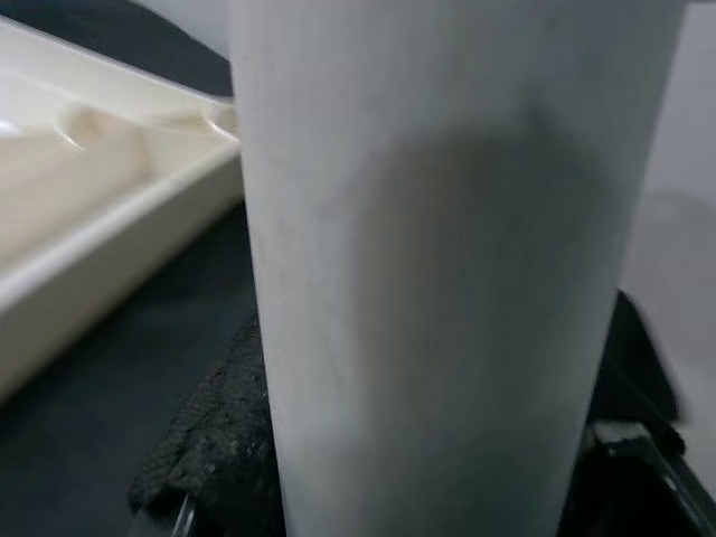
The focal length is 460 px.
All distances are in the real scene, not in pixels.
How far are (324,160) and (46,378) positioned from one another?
168 mm

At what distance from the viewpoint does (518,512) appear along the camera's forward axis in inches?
2.23

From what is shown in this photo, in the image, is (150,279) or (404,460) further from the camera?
(150,279)

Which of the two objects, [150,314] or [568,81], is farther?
[150,314]

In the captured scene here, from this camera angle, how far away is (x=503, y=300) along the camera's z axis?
1.94 inches

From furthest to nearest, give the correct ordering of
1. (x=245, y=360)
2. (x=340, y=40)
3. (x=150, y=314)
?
1. (x=150, y=314)
2. (x=245, y=360)
3. (x=340, y=40)

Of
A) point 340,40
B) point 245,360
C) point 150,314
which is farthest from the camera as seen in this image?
point 150,314

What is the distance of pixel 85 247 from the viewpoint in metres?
0.167

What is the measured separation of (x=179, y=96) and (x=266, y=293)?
0.232 m

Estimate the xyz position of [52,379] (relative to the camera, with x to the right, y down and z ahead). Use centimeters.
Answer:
(-11.1, 4.1, 16.3)

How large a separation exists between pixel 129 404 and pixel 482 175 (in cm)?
16.0

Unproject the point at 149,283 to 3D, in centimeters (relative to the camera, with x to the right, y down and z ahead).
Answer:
(-9.4, 0.7, 20.1)

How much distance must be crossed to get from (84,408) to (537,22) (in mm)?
175

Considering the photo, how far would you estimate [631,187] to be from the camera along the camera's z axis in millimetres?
50

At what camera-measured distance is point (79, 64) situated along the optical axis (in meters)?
0.263

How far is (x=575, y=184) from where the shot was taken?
46 millimetres

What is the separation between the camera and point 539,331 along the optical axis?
52 mm

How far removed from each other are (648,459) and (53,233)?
8.32 inches

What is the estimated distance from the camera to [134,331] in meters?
0.182

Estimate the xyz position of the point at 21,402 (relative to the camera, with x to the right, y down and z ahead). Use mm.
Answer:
(-117, 46, 156)

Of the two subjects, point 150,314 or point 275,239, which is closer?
point 275,239

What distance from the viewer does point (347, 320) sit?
52mm

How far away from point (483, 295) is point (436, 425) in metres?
0.016
